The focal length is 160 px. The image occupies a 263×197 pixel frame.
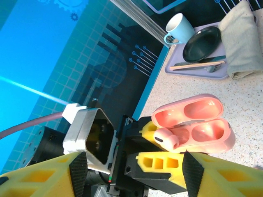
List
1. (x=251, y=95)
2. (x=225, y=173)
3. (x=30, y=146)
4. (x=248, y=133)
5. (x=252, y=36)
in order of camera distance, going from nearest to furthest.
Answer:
(x=225, y=173) → (x=30, y=146) → (x=248, y=133) → (x=251, y=95) → (x=252, y=36)

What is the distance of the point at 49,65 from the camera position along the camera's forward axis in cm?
61.3

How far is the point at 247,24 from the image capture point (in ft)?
1.475

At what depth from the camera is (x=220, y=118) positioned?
0.409 ft

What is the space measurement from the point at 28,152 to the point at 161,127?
0.564 feet

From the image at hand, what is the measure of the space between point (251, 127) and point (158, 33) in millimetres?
606

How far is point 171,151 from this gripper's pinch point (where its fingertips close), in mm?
63

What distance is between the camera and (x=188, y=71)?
0.607m

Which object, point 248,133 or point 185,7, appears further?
point 185,7

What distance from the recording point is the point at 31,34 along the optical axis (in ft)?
1.885

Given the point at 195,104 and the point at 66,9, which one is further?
the point at 66,9

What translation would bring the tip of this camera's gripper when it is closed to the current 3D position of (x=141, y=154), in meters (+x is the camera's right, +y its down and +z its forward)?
(0.008, 0.019, 0.065)

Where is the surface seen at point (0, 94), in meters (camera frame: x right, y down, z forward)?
(-0.456, -0.019, 0.551)

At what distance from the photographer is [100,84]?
0.719 m

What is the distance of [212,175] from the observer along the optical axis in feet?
0.204

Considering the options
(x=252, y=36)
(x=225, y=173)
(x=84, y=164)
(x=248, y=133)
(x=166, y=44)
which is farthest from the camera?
(x=166, y=44)

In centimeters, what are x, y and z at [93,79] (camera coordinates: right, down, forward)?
(-16.6, -9.1, 70.2)

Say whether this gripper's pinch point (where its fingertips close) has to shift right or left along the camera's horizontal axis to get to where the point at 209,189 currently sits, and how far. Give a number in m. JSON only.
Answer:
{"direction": "right", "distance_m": 0.029}

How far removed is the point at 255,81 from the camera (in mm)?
406

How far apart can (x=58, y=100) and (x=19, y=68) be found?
0.573 feet

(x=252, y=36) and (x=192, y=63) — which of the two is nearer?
(x=252, y=36)

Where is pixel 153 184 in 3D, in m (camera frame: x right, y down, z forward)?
(0.020, 0.080, 0.152)

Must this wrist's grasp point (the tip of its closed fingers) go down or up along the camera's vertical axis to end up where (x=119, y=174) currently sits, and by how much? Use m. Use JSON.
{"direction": "down", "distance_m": 0.042}

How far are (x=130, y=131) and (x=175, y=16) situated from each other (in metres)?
0.617

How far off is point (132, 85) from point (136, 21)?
30.1 centimetres

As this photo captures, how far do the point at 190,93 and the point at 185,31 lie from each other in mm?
258

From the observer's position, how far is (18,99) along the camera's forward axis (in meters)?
0.577
